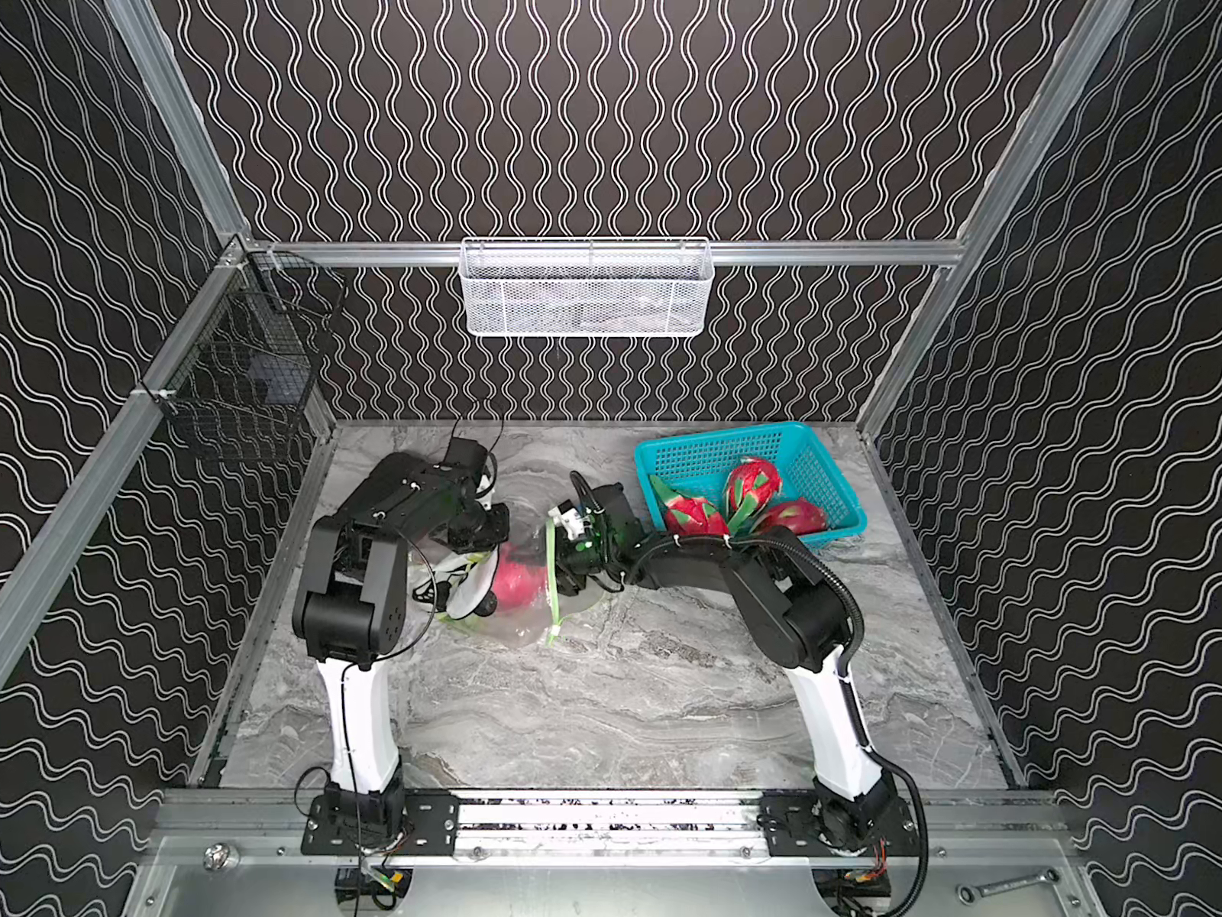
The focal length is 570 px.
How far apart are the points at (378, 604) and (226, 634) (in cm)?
55.8
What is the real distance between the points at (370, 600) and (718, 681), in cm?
58.2
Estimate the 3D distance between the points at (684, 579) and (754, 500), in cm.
37.9
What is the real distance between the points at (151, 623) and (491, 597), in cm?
45.1
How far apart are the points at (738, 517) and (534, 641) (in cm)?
43.3
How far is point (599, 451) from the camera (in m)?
1.19
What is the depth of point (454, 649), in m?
0.92
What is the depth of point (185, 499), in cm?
80.8
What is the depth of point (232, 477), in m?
0.95
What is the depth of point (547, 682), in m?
0.89
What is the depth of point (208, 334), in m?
0.81
